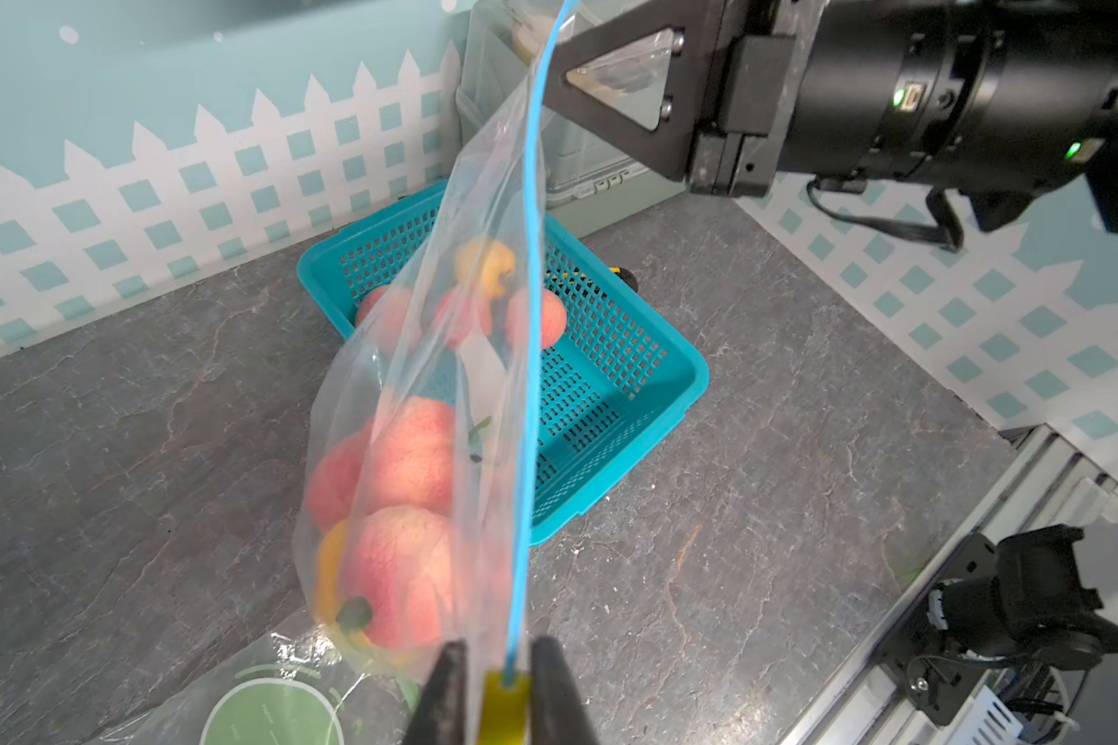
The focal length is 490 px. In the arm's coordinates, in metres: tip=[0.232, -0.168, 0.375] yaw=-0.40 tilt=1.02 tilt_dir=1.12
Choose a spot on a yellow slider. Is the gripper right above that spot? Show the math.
Yellow slider: pixel (502, 718)
Where the gripper would land: (495, 671)
Offset right in the image ≈ 0.000 m
Offset up in the image ≈ -0.008 m
Image right, in the arm's axes = (cos(yaw), sin(yaw)) = (cos(-0.40), sin(-0.40)) = (0.921, -0.389)
Image up, in the arm's axes = (-sin(yaw), cos(yaw)) = (0.389, 0.921)
Move = offset right × image right + offset up × image up = 0.000 × (0.921, -0.389) + (-0.008) × (0.389, 0.921) = (-0.003, -0.007) m
New position = tip + move = (0.232, -0.168) + (-0.003, -0.007) = (0.229, -0.175) m
Distance to move = √((-0.003)² + (-0.007)²) = 0.008 m
Lined up (within 0.02 m)? 0.008 < 0.02, so yes
